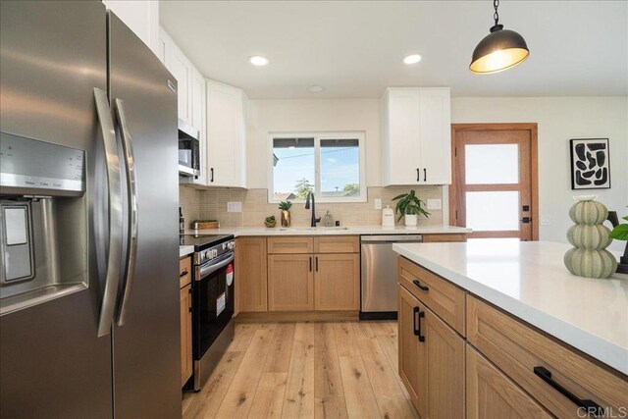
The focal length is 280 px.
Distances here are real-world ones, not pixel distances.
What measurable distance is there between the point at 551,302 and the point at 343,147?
10.2ft

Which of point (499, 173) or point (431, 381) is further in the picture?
point (499, 173)

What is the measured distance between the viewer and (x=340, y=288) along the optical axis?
2.87 m

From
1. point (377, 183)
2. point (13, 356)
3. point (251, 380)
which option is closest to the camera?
point (13, 356)

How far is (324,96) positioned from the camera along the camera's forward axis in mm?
3445

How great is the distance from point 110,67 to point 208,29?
170 cm

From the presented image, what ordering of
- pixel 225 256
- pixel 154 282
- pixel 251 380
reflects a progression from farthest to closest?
1. pixel 225 256
2. pixel 251 380
3. pixel 154 282

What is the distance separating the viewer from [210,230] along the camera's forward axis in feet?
10.3

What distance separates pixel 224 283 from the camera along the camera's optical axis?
2293 millimetres

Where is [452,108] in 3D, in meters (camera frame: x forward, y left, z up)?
(3.54, -1.78, 1.29)

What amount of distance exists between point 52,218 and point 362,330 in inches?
101

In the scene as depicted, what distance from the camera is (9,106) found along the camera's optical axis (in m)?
0.51

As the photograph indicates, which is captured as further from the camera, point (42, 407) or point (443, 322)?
point (443, 322)

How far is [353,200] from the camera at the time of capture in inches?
139

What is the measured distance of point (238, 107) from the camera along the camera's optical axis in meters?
3.13

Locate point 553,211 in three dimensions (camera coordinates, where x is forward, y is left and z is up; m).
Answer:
(3.54, -3.07, -0.03)

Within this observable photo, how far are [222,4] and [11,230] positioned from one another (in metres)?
1.95

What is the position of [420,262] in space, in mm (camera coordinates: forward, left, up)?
(1340, -515, -256)

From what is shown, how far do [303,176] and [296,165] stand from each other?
17cm

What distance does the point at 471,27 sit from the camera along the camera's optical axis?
7.07 ft

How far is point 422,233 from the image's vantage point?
285cm

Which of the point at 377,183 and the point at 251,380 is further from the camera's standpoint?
the point at 377,183

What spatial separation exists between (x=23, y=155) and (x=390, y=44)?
101 inches
